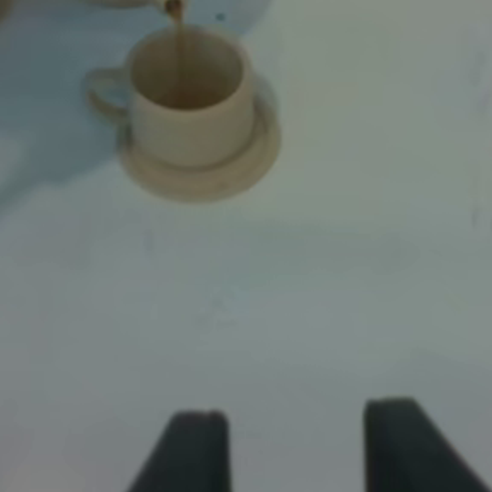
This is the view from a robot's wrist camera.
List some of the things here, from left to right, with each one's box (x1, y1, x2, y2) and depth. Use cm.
beige cup: [85, 26, 256, 171], 47.6 cm
beige saucer: [118, 99, 280, 203], 47.0 cm

